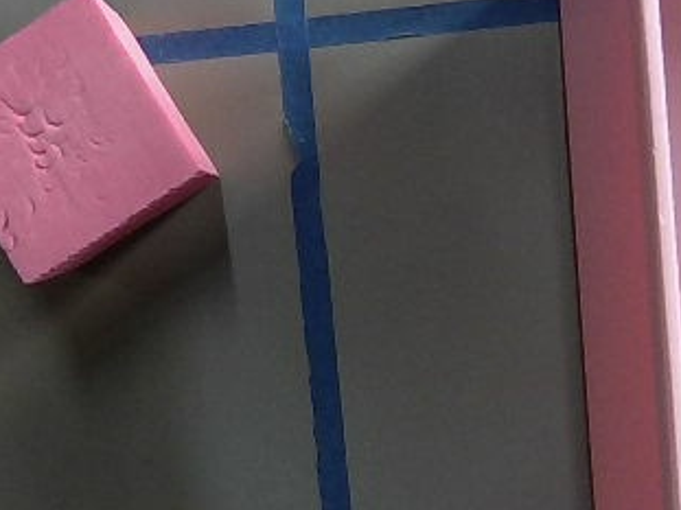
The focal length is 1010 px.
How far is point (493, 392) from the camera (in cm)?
33.5
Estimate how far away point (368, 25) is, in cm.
33.4
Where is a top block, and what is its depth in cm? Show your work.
Location: (62, 134)
Opposite edges: (5, 40), (126, 235)
Span in pixels = √((126 - 5)² + (235 - 40)²) = 229 px
Real span ≈ 6.4 cm
Depth = focal length × real span / span in pixels = 1010 × 6.4 / 229 = 28.2 cm
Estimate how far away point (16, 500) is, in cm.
34.6
